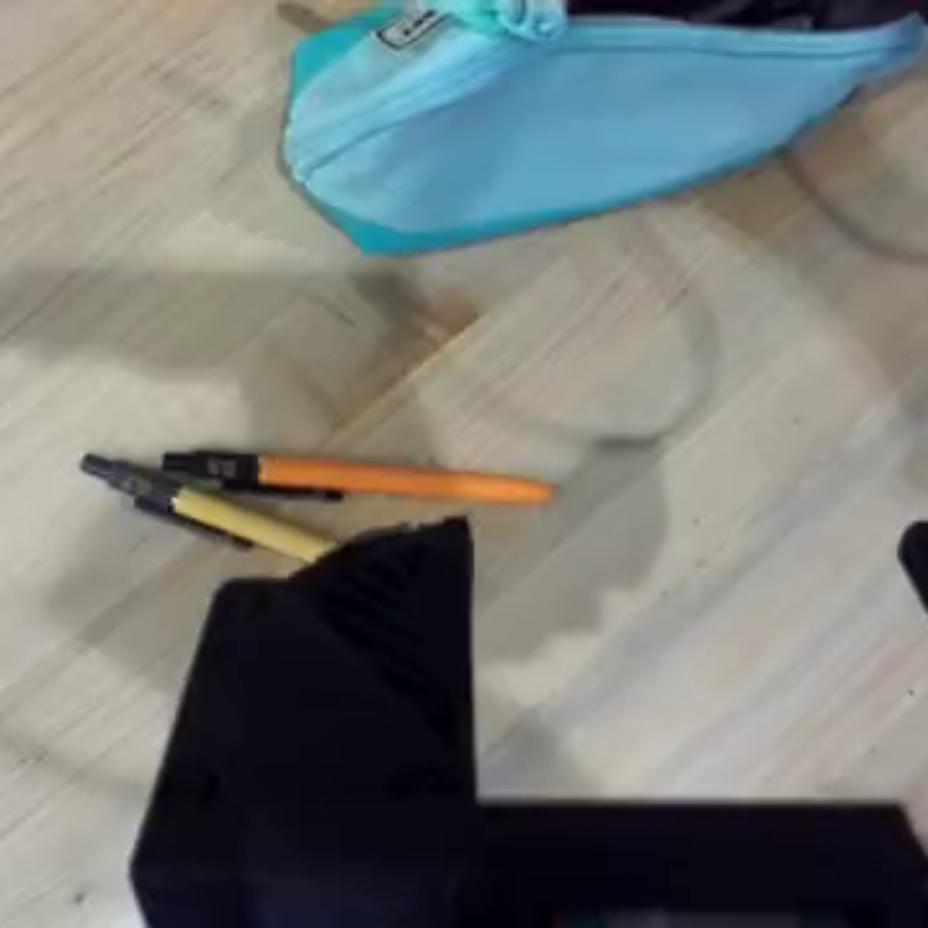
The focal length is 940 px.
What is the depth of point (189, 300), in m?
0.33
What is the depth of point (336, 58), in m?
0.31
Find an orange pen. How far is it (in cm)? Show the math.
Pixel: (246, 473)
Endpoints: (163, 467), (551, 489)
Span in pixels = √((551 - 163)² + (489 - 467)²) = 389 px
Real span ≈ 14.4 cm
Distance = focal length × real span / span in pixels = 940 × 14.4 / 389 = 34.8 cm
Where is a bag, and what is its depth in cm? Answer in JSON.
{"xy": [498, 117], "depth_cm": 27.8}
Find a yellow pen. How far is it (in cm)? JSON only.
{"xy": [161, 493], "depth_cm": 32.7}
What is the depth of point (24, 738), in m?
0.33
